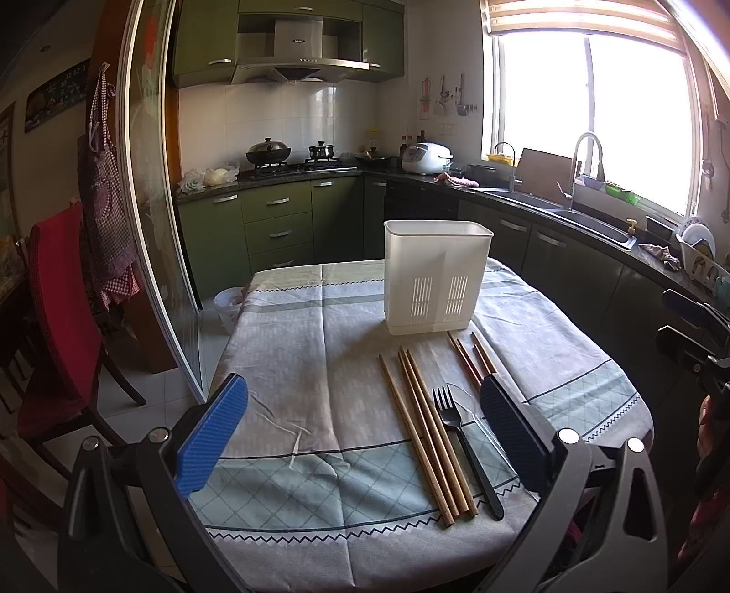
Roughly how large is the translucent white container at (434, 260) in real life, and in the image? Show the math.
Real size: about 16.1 cm
Edges: (438, 221), (438, 330)
Size in pixels = 330 - 221 = 109 px
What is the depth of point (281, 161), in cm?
172.1
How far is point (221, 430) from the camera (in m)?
0.084
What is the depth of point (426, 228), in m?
0.380
